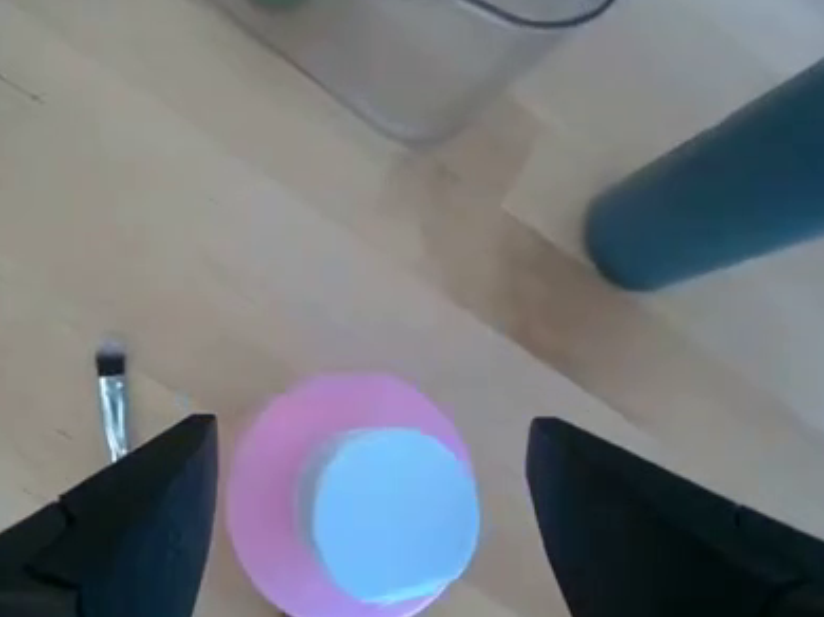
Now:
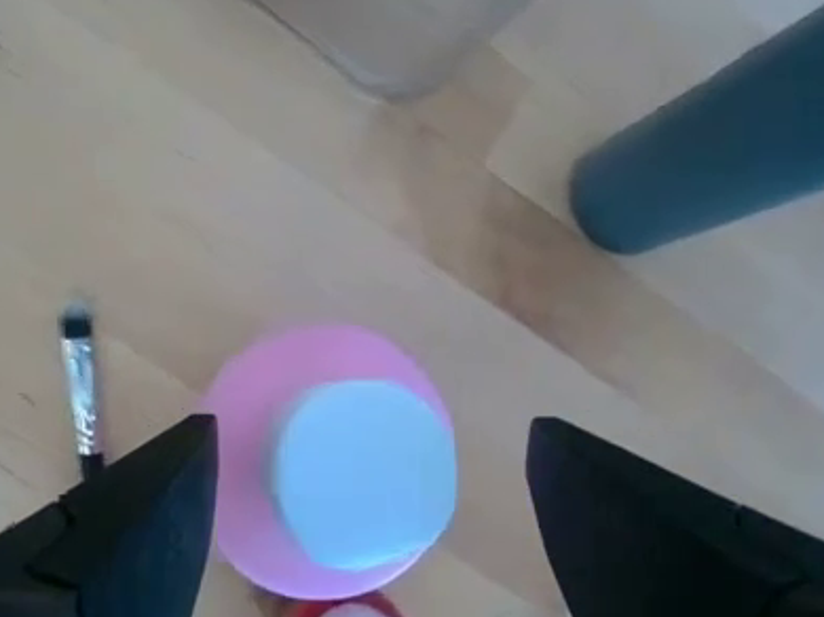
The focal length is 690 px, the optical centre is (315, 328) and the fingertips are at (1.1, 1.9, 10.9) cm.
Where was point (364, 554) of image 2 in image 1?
[391, 588]
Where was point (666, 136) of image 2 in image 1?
[678, 178]
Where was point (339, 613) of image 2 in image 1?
out of view
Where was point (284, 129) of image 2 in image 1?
[309, 176]
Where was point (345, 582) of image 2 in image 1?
[372, 614]
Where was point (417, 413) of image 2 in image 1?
[439, 458]
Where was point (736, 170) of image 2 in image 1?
[746, 213]
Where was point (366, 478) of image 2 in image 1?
[397, 516]
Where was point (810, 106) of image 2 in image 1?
[813, 155]
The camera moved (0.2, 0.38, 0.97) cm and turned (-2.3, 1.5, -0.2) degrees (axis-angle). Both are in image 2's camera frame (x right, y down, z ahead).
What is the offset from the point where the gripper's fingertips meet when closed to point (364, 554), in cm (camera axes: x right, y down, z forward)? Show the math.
Match in image 1: (391, 588)
Lens distortion: small
Corrected for the turn = (391, 588) rotated by (2.3, -1.5, 0.2) degrees = (371, 556)
Disparity in x = 371 - 364 = 7 px, too small to triangulate
Estimated depth: about 9.4 cm
Right of the camera = (x - centre x) * depth / focal length = (364 - 315) * 9.4 / 690 = 0.7 cm
Down from the camera = (y - centre y) * depth / focal length = (554 - 328) * 9.4 / 690 = 3.1 cm
Offset = (right, down, depth) - fingertips = (0.7, 3.1, 9.4) - (1.1, 1.9, 10.9) = (-0.4, 1.2, -1.5) cm
Is that point where the fingertips would close? yes
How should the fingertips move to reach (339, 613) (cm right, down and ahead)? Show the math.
Match in image 1: out of view, so can't triangulate
Estimated depth: about 17.3 cm
Right of the camera = (x - centre x) * depth / focal length = (339 - 315) * 17.3 / 690 = 0.6 cm
Down from the camera = (y - centre y) * depth / focal length = (613 - 328) * 17.3 / 690 = 7.1 cm
Offset = (right, down, depth) - fingertips = (0.6, 7.1, 17.3) - (1.1, 1.9, 10.9) = (-0.5, 5.2, 6.4) cm
Is that point where the fingertips would close? no
